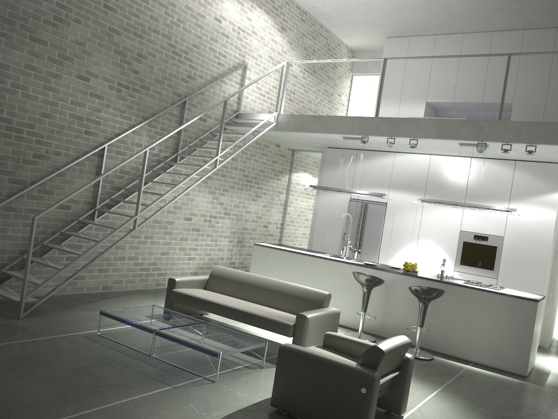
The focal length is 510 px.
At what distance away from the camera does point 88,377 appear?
13.8 ft

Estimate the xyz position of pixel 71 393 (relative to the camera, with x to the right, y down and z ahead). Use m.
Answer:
(-1.57, 1.39, 3.83)

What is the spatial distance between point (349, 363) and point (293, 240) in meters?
7.47

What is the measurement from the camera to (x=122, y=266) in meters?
7.81

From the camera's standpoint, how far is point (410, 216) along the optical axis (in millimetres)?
9251

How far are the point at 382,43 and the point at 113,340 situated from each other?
393 inches

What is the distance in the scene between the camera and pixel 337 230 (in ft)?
32.8

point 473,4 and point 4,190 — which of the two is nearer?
point 4,190

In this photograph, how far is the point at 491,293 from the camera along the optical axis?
6655mm

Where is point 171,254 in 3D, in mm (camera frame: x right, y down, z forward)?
(-1831, 764, 8667)

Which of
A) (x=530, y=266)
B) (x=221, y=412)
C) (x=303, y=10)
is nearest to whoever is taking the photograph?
(x=221, y=412)

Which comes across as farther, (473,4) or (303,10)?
(303,10)

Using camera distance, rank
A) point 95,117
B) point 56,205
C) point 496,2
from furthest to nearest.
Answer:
1. point 496,2
2. point 95,117
3. point 56,205

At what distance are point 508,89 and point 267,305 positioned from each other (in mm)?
7361

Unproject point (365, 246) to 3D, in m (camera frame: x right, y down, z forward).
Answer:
(1.64, 0.71, 9.63)

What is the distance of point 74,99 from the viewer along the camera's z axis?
6785 mm

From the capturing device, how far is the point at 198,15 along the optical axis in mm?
8494

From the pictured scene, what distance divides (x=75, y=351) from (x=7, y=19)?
392cm

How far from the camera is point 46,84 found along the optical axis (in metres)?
6.43

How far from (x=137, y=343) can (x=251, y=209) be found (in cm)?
536

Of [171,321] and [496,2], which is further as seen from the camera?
[496,2]

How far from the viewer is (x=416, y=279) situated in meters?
7.19

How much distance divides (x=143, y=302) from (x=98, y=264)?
0.89 metres
